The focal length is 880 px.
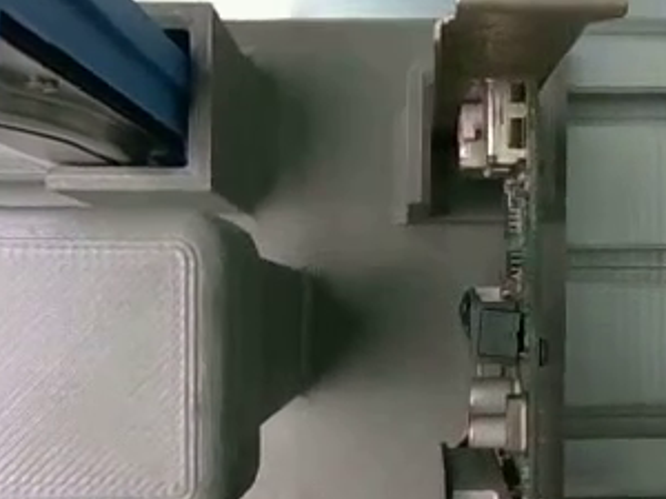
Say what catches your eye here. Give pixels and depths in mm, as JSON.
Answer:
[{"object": "gpu", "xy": [505, 435], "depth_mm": 140}]

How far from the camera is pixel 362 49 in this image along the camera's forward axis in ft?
0.722

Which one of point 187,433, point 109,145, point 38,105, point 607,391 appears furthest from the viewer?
point 607,391

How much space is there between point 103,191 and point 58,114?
0.150 feet

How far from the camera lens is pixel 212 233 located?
78 millimetres

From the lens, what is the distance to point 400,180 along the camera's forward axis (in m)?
0.216

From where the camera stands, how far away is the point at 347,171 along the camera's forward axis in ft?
0.715

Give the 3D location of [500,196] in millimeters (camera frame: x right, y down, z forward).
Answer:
(40, -12, 204)

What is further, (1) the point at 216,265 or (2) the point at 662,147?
(2) the point at 662,147

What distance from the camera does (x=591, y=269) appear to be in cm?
21.5

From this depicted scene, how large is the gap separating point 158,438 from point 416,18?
16.7cm

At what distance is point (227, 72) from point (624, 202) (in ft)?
0.332

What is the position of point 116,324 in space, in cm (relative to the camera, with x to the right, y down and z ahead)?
(-1.8, 0.6, 7.6)

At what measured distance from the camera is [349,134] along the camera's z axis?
21.8cm

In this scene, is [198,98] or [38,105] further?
[198,98]

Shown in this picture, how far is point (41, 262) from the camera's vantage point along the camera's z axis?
7.7 centimetres

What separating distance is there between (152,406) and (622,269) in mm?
165

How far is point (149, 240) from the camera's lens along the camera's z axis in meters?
0.076
